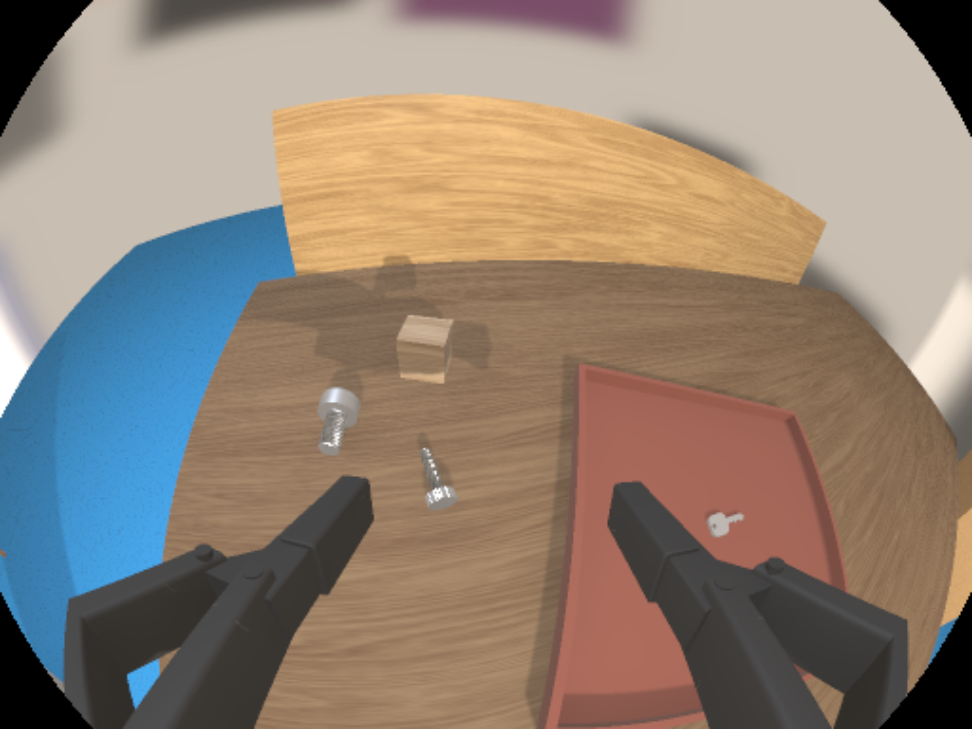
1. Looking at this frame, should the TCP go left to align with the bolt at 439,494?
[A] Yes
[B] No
[A]
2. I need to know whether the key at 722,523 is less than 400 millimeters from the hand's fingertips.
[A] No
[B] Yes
[B]
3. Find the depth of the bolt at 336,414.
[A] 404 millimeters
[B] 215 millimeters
[B]
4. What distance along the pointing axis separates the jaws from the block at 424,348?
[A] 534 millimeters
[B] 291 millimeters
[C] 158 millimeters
[C]
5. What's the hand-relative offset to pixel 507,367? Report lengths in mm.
13 millimeters right, 20 millimeters up, 205 millimeters forward
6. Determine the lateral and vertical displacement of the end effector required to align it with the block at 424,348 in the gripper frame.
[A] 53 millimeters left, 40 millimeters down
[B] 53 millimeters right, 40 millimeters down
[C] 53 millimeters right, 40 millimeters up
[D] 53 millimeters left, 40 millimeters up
[D]
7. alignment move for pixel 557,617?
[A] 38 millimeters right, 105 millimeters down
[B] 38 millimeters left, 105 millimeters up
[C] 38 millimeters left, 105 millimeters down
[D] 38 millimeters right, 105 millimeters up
[A]
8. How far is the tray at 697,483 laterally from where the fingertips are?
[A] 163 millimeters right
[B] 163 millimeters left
[A]
